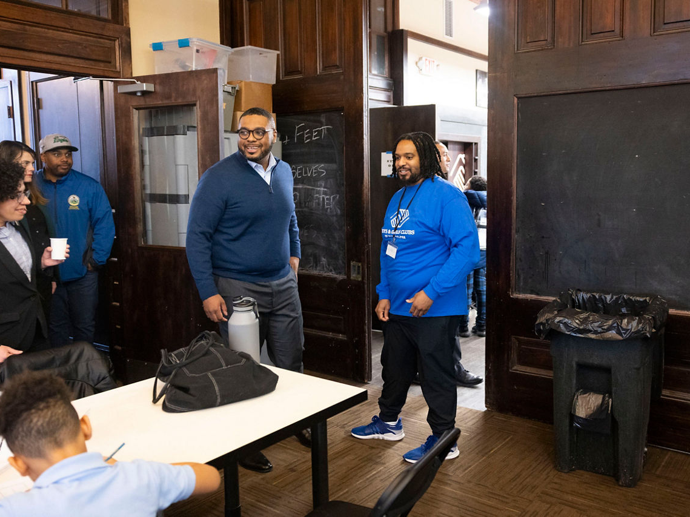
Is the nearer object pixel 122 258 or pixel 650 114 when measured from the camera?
pixel 650 114

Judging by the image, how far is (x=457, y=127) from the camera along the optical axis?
269 inches

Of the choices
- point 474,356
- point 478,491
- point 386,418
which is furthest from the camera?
point 474,356

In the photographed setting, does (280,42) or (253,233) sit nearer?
(253,233)

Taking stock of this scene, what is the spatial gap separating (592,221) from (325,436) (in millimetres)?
1888

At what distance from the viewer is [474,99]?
829 cm

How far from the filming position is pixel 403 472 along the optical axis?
1.32 m

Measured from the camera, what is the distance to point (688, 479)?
277 cm

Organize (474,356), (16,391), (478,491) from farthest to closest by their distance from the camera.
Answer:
(474,356) > (478,491) > (16,391)

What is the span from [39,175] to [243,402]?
2.83m

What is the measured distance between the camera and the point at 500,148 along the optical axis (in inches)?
135

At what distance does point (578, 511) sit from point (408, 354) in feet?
3.15

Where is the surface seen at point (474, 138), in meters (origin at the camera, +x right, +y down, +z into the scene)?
(1.43, -1.33, 7.28)

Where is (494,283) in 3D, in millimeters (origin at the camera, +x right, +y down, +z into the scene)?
(799, 135, 3522)

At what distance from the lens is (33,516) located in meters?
1.08

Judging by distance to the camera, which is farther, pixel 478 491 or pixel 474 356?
pixel 474 356

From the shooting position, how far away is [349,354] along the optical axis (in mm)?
4211

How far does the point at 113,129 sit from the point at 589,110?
3026 millimetres

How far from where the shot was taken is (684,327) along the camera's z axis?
3.00 meters

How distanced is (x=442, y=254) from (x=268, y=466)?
1.20 metres

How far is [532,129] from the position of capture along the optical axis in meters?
3.34

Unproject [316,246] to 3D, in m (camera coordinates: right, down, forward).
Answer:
(-0.19, -0.08, 4.33)

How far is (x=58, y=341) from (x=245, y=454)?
2.77 meters
